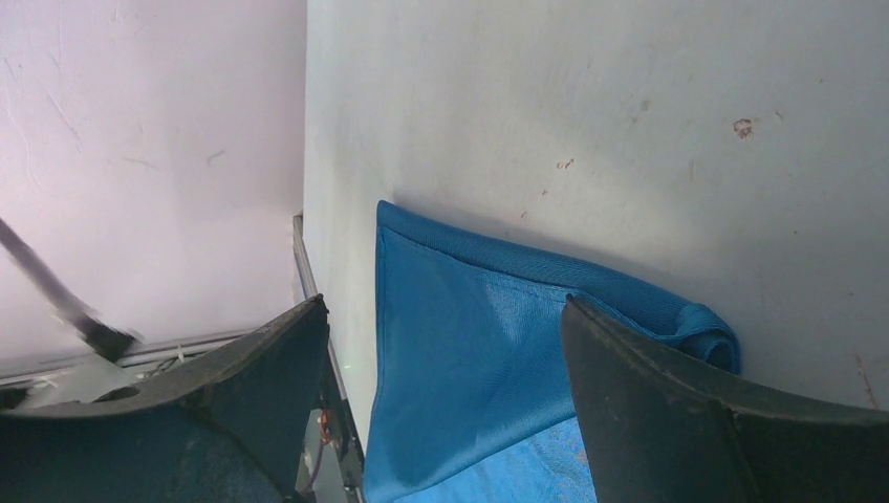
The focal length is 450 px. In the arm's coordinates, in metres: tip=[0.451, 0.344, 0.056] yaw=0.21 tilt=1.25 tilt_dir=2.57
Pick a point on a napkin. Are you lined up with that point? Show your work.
Napkin: pixel (472, 356)
Where the gripper would land if lowered straight down: (538, 290)
Gap right in the picture ≈ -0.050 m
Gap up in the picture ≈ -0.044 m
Picture right, in the arm's axes = (cos(yaw), sin(yaw)) = (cos(0.21), sin(0.21)) = (0.978, 0.208)
Picture up, in the arm's axes = (-sin(yaw), cos(yaw)) = (-0.208, 0.978)
Move = gap right × picture right + gap up × picture up = -0.050 × (0.978, 0.208) + (-0.044) × (-0.208, 0.978) = (-0.040, -0.053) m
New position = tip + move = (0.451, 0.344) + (-0.040, -0.053) = (0.411, 0.291) m
Length of the move = √((-0.040)² + (-0.053)²) = 0.066 m
Lined up (within 0.02 m)? 0.066 ≥ 0.02, so no
